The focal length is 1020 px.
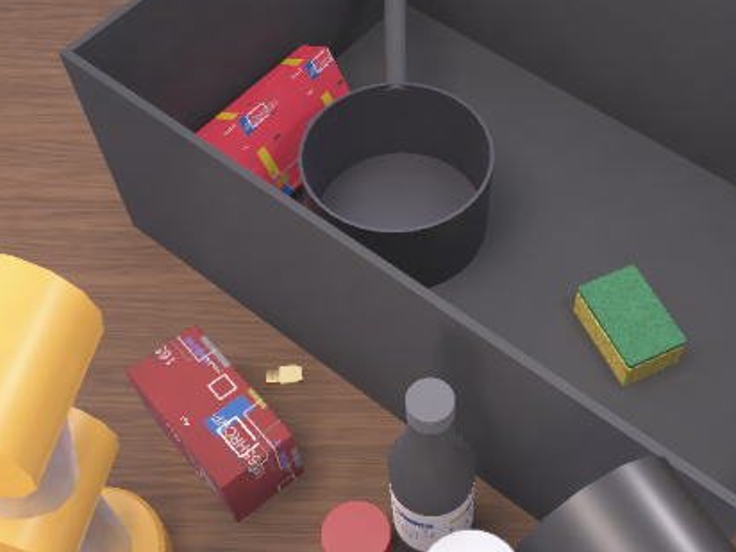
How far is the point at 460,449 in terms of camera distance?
65.8cm

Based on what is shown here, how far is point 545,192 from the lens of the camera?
0.981 metres

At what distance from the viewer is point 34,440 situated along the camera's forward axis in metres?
0.493

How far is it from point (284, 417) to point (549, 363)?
0.232 m

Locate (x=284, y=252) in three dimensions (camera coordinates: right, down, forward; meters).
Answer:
(-0.062, -0.017, 0.775)

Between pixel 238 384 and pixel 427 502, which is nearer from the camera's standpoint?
pixel 427 502

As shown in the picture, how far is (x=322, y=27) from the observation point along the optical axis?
1.048 metres

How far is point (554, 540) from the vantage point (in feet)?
1.284

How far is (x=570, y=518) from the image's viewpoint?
39.0cm

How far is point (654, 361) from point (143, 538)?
43.4 cm

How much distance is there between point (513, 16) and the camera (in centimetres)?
103.0

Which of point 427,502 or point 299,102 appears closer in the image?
point 427,502

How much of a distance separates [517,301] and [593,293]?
0.247 feet

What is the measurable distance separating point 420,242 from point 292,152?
177 mm

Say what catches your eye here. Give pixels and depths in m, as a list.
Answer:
- bottle [429,470]: 0.651 m
- pot [401,159]: 1.009 m
- cylinder [358,542]: 0.756 m

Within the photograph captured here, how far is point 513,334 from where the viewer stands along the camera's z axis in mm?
894

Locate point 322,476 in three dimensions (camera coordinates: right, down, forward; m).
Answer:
(-0.037, 0.164, 0.835)
